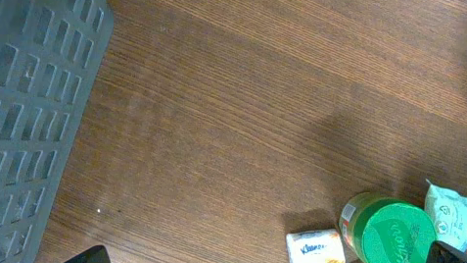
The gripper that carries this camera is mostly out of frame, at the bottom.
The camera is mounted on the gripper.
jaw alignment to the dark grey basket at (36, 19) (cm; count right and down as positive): (-16.8, -5.6)
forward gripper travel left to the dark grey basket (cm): 17.3
